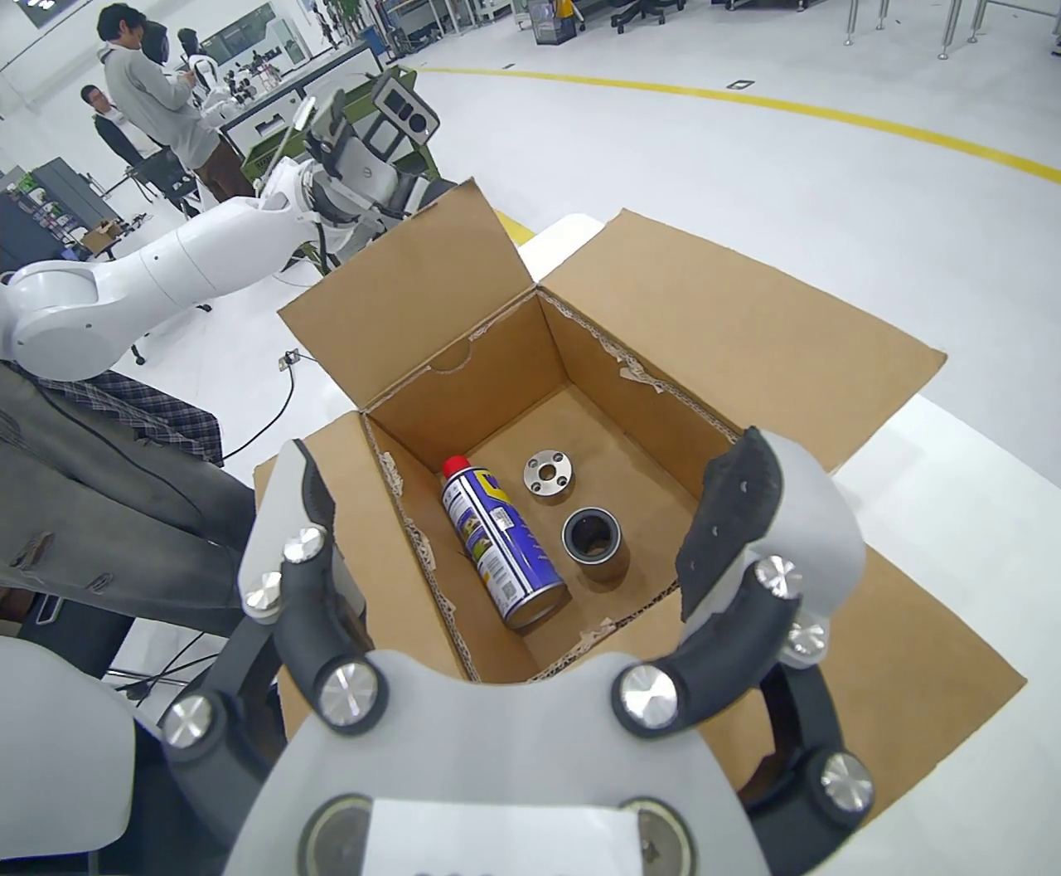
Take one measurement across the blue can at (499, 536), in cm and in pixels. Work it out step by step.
True span ≈ 6.1 cm
Edge pixels: (469, 555), (524, 521)
Apparent span = √((524 − 469)² + (555 − 521)²) = 65 px
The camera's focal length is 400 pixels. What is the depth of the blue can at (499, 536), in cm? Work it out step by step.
Depth = focal length × true span / apparent span = 400 × 6.1 / 65 = 37.5 cm
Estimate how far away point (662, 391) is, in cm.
32.3
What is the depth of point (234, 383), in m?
1.997
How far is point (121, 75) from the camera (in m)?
1.574
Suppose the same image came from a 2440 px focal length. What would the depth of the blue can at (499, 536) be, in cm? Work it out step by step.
Depth = focal length × true span / apparent span = 2440 × 6.1 / 65 = 229.0 cm
